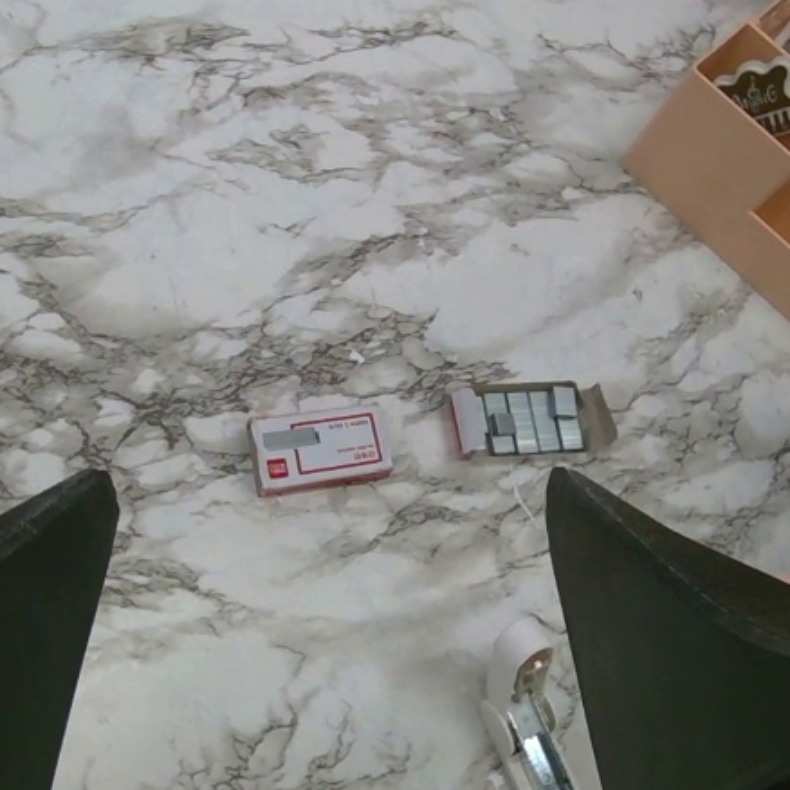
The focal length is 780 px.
The red-and-white box near (x=320, y=446) has a depth from the camera of 39cm.
The width across the red-and-white box near (x=320, y=446) works out to 4cm.
